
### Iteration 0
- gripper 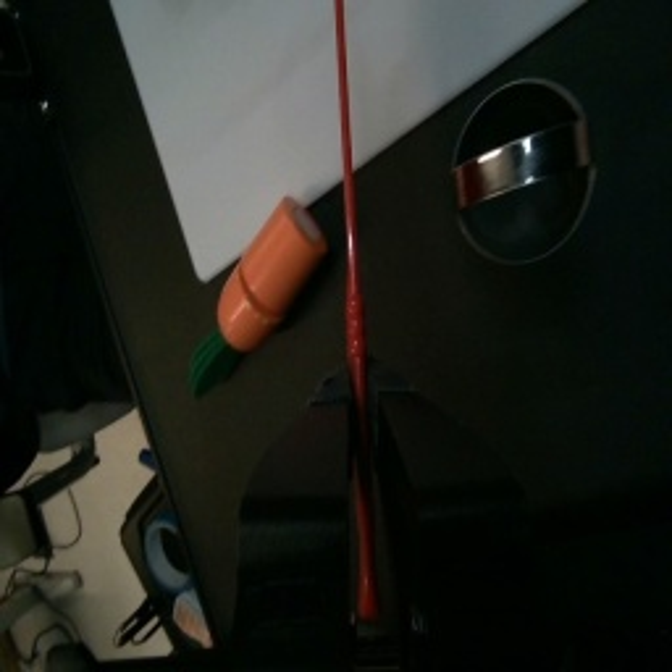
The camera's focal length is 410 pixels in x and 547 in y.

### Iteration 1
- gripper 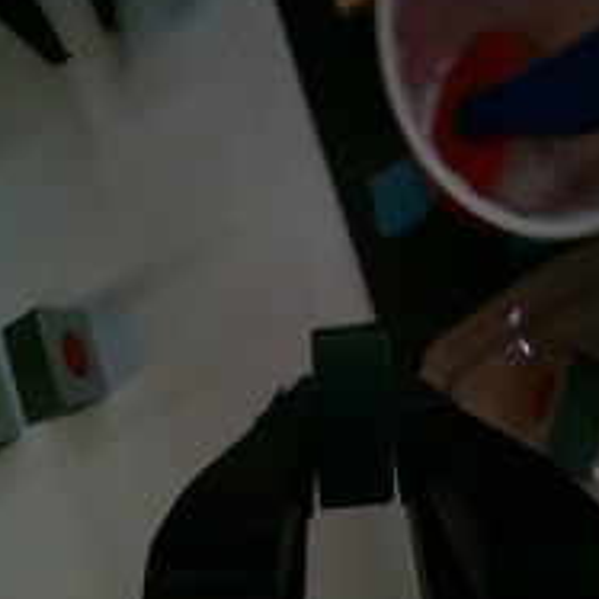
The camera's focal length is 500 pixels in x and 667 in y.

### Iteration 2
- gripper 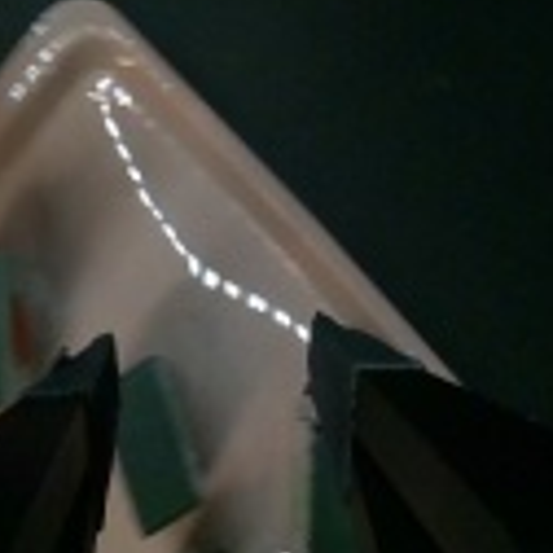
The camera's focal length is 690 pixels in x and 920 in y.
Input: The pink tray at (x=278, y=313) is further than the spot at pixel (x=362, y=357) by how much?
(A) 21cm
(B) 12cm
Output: B
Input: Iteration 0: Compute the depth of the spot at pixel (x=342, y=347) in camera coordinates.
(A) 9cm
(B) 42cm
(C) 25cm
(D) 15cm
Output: C
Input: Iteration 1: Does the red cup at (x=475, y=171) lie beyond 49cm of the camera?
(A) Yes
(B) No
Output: B
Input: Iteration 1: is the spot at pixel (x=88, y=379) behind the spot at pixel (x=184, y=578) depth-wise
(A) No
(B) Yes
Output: B
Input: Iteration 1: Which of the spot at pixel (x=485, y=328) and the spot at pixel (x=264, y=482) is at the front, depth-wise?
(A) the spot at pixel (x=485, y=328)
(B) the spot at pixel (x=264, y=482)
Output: B
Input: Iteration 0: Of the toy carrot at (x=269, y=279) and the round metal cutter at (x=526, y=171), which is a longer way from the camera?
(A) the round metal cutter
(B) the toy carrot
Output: B
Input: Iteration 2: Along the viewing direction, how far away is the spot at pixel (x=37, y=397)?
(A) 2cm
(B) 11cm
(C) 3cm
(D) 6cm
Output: B
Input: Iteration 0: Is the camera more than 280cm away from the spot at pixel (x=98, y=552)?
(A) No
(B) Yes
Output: A
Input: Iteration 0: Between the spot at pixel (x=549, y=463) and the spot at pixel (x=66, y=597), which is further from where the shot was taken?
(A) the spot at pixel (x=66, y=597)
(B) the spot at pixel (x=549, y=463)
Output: A
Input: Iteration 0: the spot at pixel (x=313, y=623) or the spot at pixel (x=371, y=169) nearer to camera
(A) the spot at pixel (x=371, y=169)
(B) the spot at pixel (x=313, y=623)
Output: B
